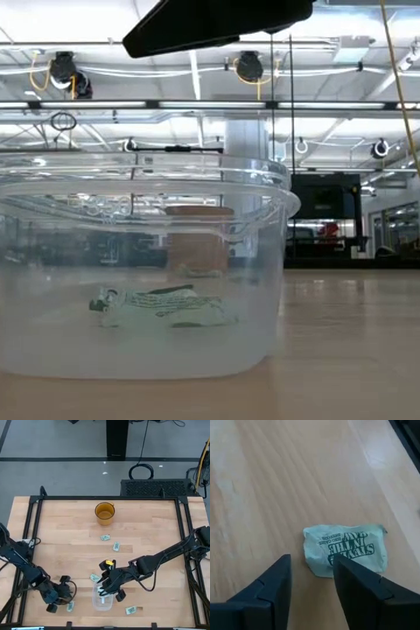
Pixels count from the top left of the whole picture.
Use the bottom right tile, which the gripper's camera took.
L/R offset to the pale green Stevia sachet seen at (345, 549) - right 2 centimeters
